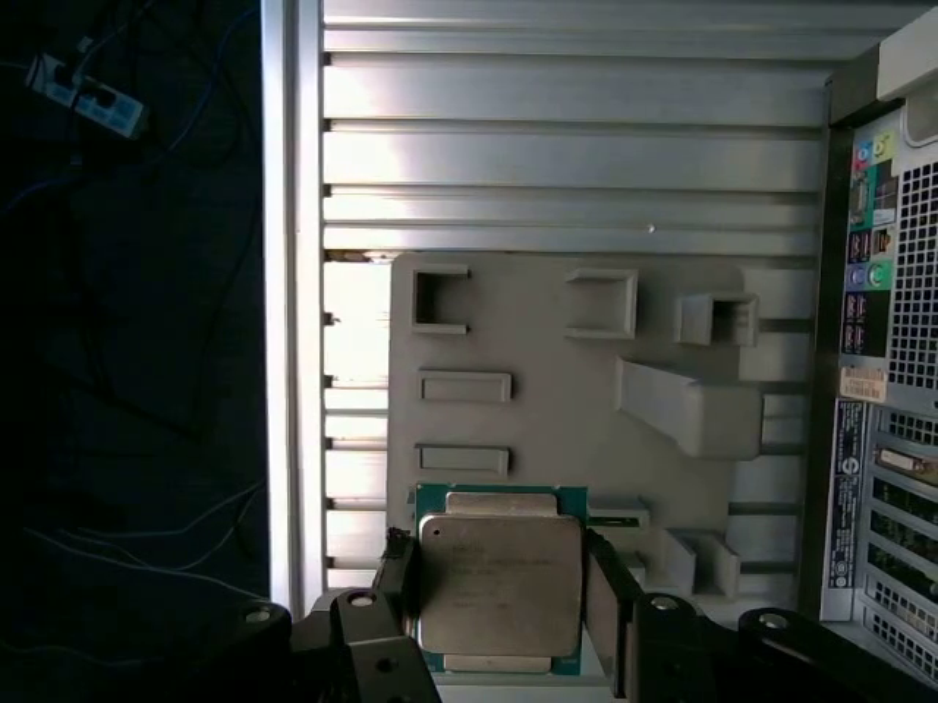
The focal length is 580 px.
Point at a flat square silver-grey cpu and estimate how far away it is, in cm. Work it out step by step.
Position in the image: (499, 586)
Edge pixels: (499, 657), (501, 516)
Apparent size = sqrt((501 - 499)^2 + (657 - 516)^2) = 141 px
Real size: about 3.8 cm
Depth = focal length * real size / apparent size = 580 * 3.8 / 141 = 15.6 cm
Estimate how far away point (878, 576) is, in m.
0.34
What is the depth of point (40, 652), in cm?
128.2
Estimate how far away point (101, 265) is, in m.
1.19
